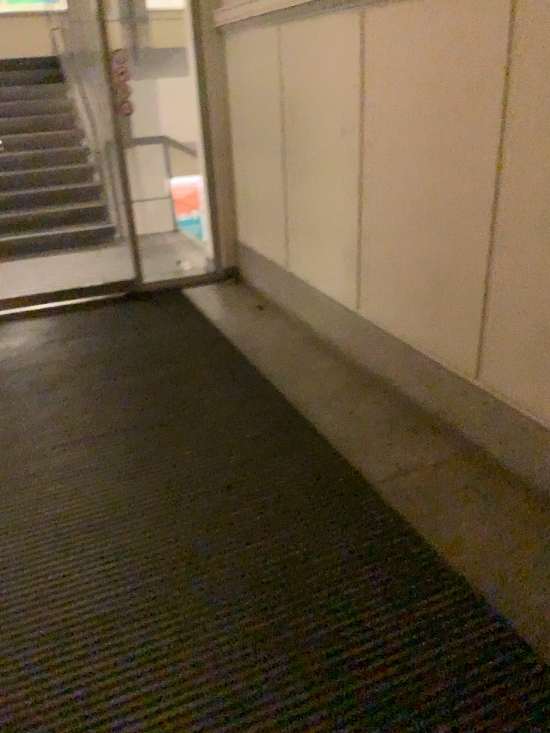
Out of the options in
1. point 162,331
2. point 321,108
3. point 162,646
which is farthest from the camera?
point 162,331

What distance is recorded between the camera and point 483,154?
2114 millimetres

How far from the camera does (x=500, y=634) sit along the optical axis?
172cm

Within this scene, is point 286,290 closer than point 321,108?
No

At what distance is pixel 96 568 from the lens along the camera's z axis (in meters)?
2.03

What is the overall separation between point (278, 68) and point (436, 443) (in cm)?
227

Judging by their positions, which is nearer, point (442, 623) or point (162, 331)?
point (442, 623)

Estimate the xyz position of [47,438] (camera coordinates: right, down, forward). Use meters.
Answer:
(-1.03, 0.32, 2.81)

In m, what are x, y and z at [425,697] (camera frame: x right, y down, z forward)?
(0.38, 0.83, 1.56)

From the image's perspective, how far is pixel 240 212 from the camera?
4.58 meters

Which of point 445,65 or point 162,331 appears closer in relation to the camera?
point 445,65

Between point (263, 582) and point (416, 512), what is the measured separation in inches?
24.2

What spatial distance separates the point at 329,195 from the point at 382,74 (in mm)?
753

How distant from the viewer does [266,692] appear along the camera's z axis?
1.60 metres

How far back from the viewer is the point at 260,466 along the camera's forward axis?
2.53 metres

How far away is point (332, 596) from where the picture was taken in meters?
1.87

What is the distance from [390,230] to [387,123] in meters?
0.44

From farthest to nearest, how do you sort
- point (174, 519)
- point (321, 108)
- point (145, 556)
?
point (321, 108) → point (174, 519) → point (145, 556)

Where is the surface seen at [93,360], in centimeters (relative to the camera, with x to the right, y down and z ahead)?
(-105, -4, 357)

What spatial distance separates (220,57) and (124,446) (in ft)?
10.0

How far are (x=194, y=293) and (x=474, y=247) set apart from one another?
2665 millimetres

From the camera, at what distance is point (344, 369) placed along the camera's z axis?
10.8 feet

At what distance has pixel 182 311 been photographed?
14.0 ft
